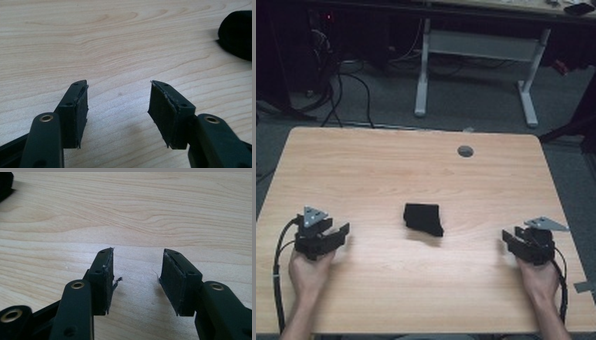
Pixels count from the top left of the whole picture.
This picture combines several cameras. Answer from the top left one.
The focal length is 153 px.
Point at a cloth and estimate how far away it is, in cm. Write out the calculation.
Pixel: (238, 33)
Opposite edges: (234, 11), (234, 55)
Apparent span = 55 - 11 = 44 px
Actual span ~ 4.8 cm
Distance = focal length * actual span / apparent span = 153 * 4.8 / 44 = 16.7 cm
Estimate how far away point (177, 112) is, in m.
0.070
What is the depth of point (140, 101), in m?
0.129
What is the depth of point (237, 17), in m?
0.164
